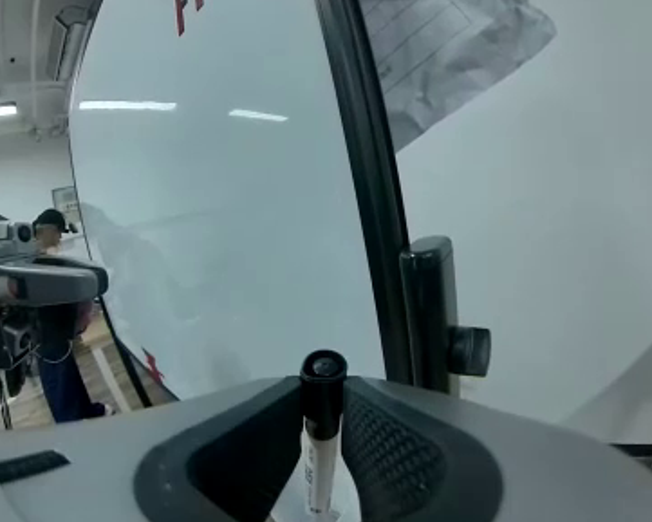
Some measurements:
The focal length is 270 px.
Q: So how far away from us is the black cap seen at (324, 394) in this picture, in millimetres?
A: 102 mm.
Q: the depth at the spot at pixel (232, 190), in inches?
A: 8.0 in.
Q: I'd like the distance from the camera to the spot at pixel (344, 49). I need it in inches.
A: 4.6 in.
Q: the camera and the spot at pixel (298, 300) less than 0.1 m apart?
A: No.
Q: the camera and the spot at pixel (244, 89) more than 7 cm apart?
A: Yes.
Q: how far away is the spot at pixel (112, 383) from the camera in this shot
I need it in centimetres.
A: 124.3 cm.
